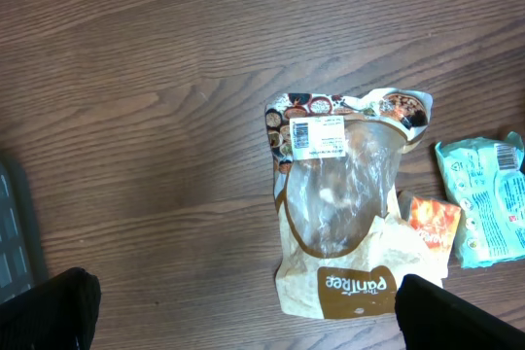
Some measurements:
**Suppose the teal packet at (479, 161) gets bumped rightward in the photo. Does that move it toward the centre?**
No.

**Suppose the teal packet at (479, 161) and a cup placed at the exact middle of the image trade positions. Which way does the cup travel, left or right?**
Right.

